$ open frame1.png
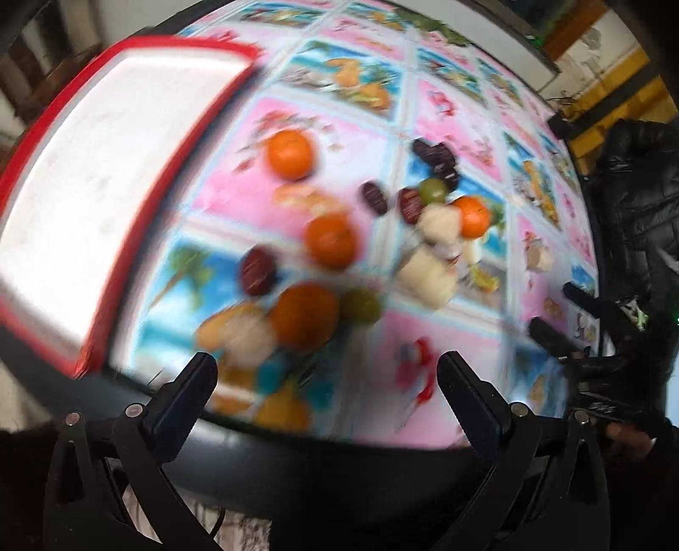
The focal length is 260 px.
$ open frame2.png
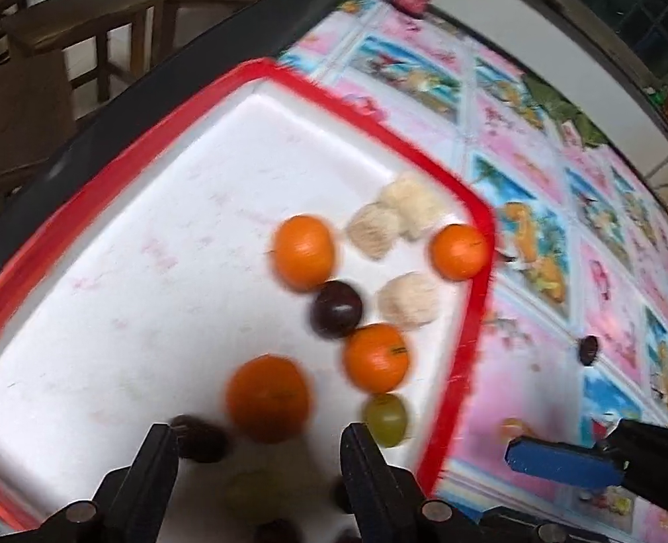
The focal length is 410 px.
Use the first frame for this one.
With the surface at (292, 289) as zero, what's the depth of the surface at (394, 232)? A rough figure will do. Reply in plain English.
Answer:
By about 49 millimetres.
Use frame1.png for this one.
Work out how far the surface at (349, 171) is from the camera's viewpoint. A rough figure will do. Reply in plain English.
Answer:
189 millimetres, roughly.
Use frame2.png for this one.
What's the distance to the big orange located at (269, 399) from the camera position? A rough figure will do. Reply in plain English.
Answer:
Depth: 147 millimetres.
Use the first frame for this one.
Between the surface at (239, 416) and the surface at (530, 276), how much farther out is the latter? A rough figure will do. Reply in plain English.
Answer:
Roughly 83 millimetres.
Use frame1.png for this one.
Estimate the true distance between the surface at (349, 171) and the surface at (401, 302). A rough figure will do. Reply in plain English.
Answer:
roughly 105 millimetres
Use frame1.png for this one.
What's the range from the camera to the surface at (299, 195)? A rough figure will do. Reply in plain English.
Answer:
175 millimetres from the camera.
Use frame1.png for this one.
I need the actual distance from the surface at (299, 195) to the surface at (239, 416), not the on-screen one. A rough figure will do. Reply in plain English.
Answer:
Somewhere around 150 millimetres.
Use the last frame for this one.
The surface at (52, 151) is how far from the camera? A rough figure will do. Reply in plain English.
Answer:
It's roughly 510 millimetres from the lens.
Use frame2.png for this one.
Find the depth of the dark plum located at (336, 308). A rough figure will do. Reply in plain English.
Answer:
About 189 millimetres from the camera.
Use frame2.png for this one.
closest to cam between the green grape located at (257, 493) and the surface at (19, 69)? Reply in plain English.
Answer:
The green grape located at (257, 493) is closer.
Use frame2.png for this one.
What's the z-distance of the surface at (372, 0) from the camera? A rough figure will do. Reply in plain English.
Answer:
I'd estimate 520 millimetres.
